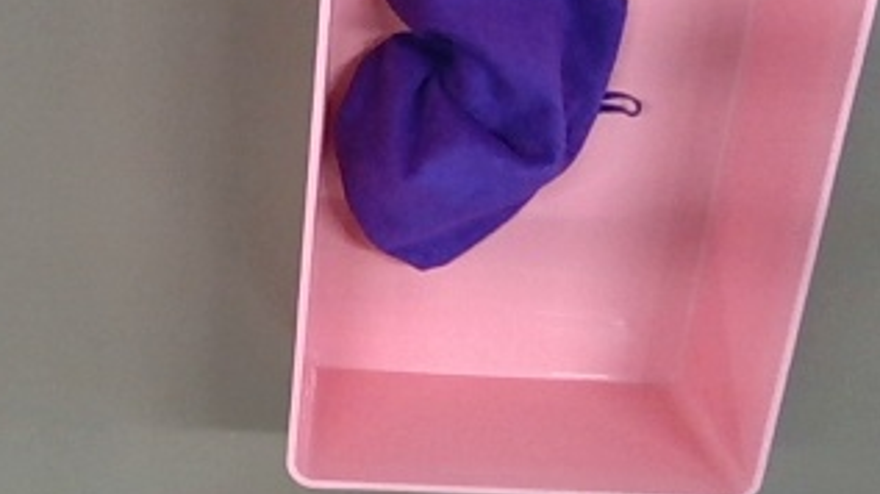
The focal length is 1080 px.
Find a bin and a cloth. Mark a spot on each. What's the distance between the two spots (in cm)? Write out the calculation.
Bin: at (542, 467), depth: about 55.3 cm
Cloth: at (470, 117), depth: about 53.4 cm
Offset across the image: about 18.5 cm
Depth offset = 55.3 - 53.4 = 1.9 cm
Straight-line distance = sqrt(offset across the image^2 + depth offset^2) = sqrt(18.5^2 + 1.9^2) = 18.6 cm
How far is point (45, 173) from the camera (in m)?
0.583
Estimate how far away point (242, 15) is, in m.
0.560
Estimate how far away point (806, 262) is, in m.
0.502
